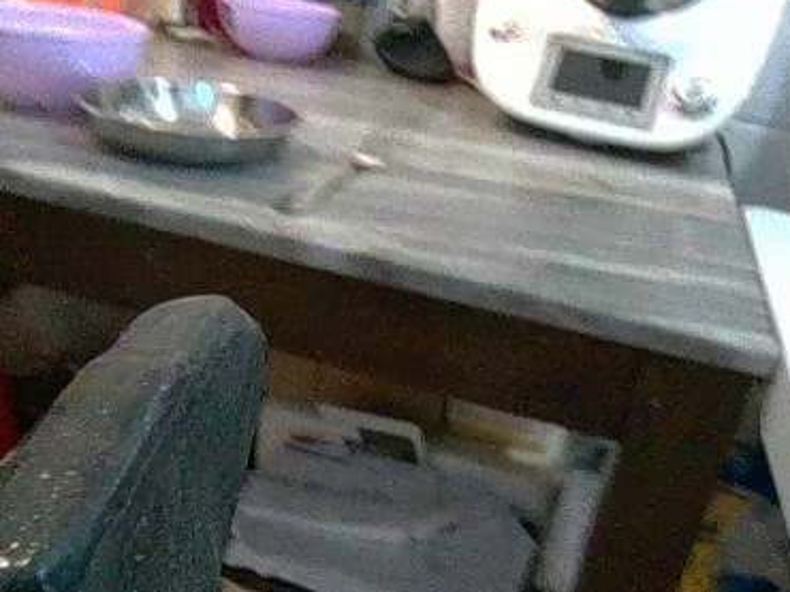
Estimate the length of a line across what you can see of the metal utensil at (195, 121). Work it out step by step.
Physical size ≈ 13.6 cm
Edges: (89, 116), (292, 127)
Apparent size = √((292 - 89)² + (127 - 116)²) = 203 px
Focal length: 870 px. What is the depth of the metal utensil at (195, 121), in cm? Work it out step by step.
Depth = focal length × physical size / apparent size = 870 × 13.6 / 203 = 58.3 cm
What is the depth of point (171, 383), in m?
0.075
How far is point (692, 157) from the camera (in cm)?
84.6
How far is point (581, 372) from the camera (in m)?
0.476
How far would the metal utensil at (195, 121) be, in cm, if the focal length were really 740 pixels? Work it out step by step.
Depth = focal length × physical size / apparent size = 740 × 13.6 / 203 = 49.6 cm
